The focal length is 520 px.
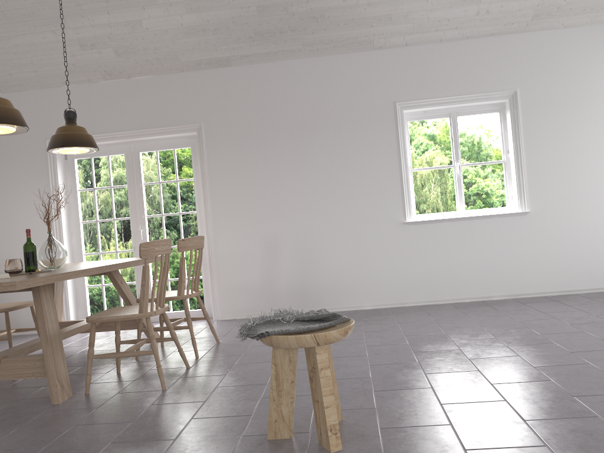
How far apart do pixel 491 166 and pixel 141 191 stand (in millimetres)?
3761

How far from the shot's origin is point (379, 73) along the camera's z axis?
535 cm

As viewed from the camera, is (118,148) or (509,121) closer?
(509,121)

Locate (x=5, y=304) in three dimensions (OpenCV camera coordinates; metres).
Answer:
(-2.57, 0.68, 4.53)

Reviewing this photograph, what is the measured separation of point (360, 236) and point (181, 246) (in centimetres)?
209

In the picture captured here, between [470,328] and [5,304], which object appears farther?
[5,304]

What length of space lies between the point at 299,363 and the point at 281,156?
2.58 meters

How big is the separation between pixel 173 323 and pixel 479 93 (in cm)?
368

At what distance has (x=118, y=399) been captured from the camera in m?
3.02

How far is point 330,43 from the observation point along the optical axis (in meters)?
5.27

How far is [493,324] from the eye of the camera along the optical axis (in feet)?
13.5

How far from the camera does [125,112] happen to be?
5.58 meters

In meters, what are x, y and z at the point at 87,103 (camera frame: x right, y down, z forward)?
(-2.31, -1.32, 5.61)

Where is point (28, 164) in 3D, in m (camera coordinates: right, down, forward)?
(-2.97, -0.68, 5.67)

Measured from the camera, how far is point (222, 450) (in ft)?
7.14

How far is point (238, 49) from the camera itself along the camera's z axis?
530 centimetres

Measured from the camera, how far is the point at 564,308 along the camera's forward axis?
4534 millimetres

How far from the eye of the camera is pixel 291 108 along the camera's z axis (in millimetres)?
5432

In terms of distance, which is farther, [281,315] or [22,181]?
[22,181]

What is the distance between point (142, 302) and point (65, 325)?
182cm

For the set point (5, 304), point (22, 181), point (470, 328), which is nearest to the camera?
point (470, 328)

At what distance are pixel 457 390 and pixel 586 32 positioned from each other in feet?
13.9

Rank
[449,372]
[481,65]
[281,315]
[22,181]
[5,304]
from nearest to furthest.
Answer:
[281,315] < [449,372] < [5,304] < [481,65] < [22,181]
